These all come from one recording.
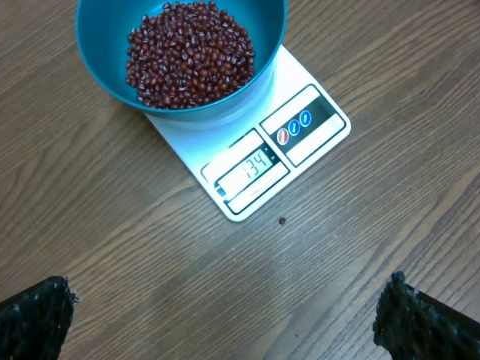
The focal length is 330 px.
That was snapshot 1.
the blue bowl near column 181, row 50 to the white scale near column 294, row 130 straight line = 13 cm.
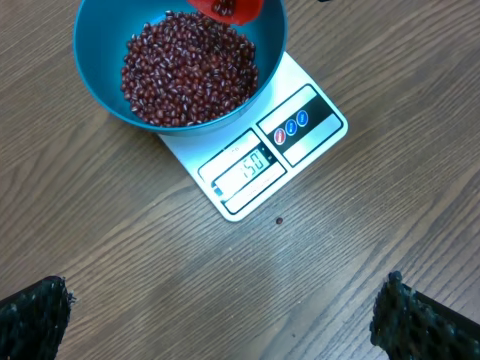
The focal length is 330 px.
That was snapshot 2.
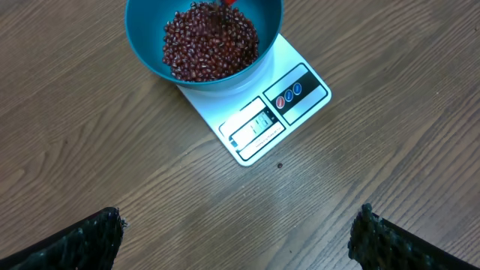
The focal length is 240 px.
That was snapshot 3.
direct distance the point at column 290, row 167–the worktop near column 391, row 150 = 13 cm.
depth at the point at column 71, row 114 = 35 cm.
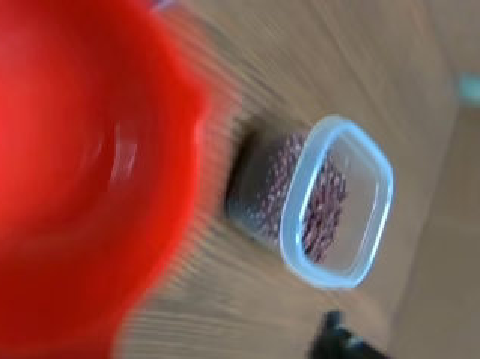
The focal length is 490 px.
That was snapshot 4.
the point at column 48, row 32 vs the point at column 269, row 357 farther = The point at column 269, row 357.
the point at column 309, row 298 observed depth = 55 cm.
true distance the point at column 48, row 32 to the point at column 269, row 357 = 47 cm.
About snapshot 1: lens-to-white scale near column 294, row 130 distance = 31 cm.
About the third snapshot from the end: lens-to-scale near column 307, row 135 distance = 32 cm.
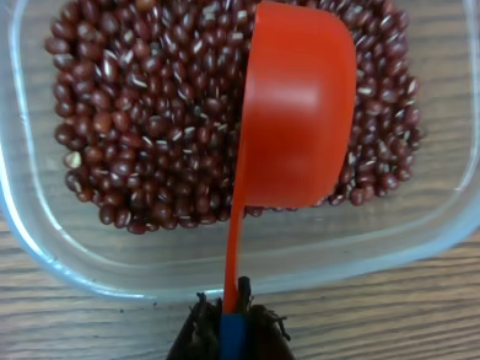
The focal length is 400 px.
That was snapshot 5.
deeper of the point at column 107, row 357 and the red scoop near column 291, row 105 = The point at column 107, row 357.
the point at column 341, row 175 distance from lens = 16 cm.
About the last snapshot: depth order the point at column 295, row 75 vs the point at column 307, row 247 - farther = The point at column 307, row 247.
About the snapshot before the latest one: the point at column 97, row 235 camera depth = 9 cm.
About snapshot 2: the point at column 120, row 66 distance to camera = 30 cm.
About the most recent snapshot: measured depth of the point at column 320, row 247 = 20 cm.
